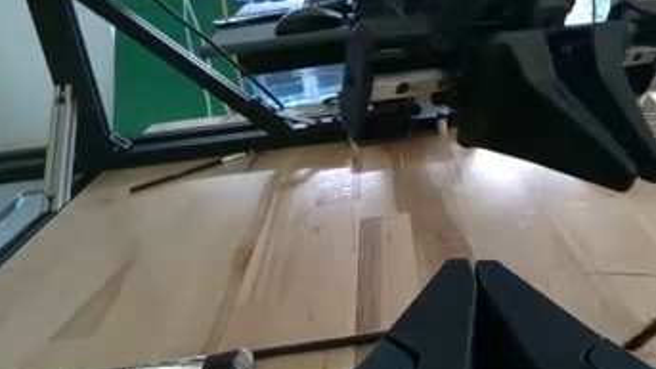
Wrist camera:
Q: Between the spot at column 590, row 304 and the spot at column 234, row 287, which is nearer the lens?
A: The spot at column 590, row 304.
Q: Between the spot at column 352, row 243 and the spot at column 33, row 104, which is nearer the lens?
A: The spot at column 352, row 243.
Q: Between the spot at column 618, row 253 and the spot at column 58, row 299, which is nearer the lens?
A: The spot at column 618, row 253.
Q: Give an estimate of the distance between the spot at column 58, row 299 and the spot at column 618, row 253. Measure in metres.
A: 0.425 m.
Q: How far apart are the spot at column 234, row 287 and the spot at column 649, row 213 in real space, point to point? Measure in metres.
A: 0.333 m.
